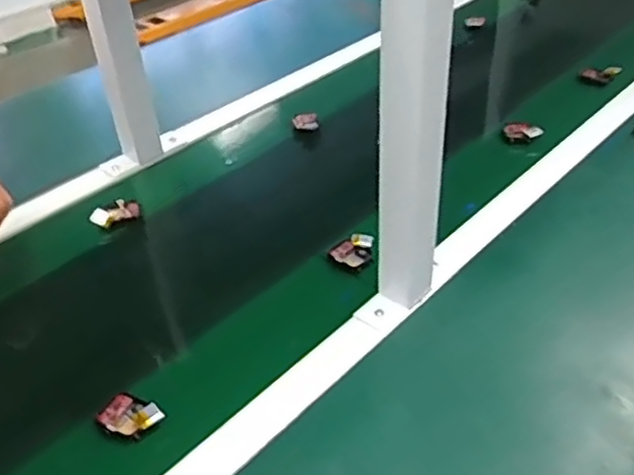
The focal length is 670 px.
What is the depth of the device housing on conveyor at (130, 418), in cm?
57.5
